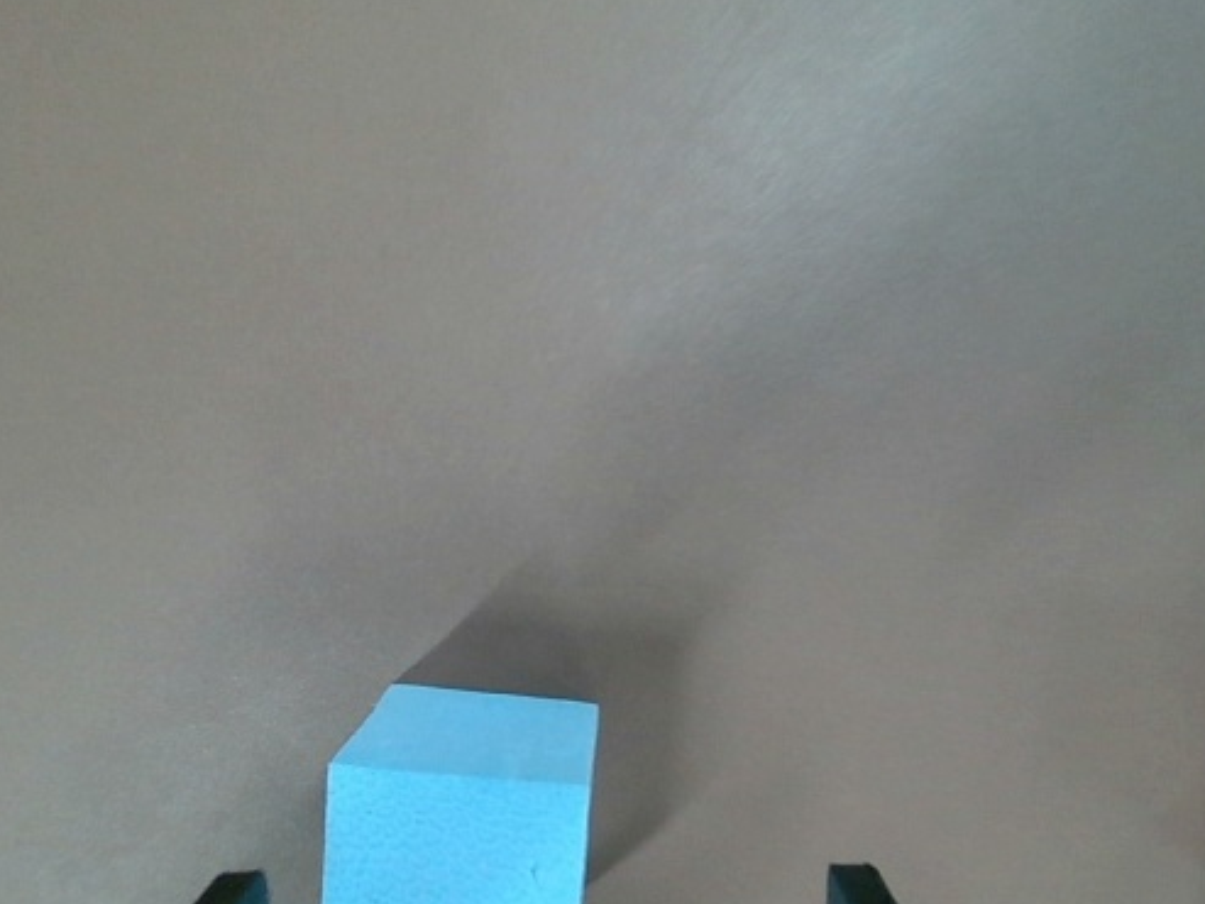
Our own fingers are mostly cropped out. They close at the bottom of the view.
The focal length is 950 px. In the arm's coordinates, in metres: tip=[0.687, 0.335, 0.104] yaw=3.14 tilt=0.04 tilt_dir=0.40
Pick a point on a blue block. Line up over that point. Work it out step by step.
Blue block: pixel (455, 819)
Spot straight below the gripper: (572, 766)
Gap right in the picture ≈ -0.026 m
Gap up in the picture ≈ -0.009 m
Picture right, in the arm's axes = (cos(yaw), sin(yaw)) = (cos(3.14), sin(3.14)) = (-1.000, 0.002)
Picture up, in the arm's axes = (-sin(yaw), cos(yaw)) = (-0.002, -1.000)
Move = gap right · picture right + gap up · picture up = -0.026 · (-1.000, 0.002) + (-0.009) · (-0.002, -1.000) = (0.026, 0.009) m
Target = tip + move = (0.687, 0.335) + (0.026, 0.009) = (0.713, 0.344) m
Length of the move = √(0.026² + 0.009²) = 0.028 m
Lined up already (within 0.02 m)? 0.028 ≥ 0.02, so no
